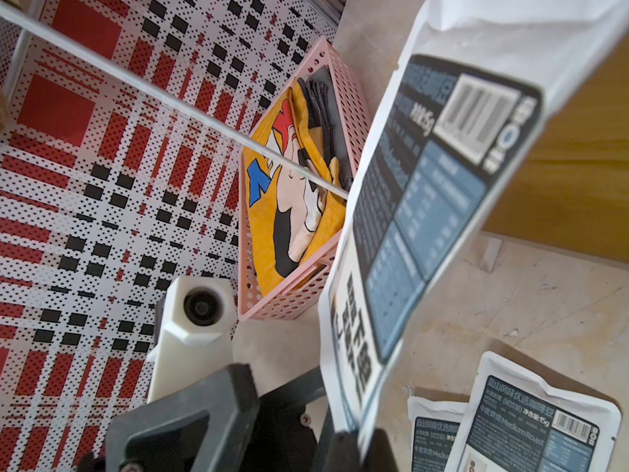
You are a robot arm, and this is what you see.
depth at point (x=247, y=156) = 24.5 in
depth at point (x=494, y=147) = 2.2 in
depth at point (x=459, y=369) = 12.0 in
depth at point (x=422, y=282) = 2.6 in
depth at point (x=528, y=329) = 10.5 in
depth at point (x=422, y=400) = 12.3 in
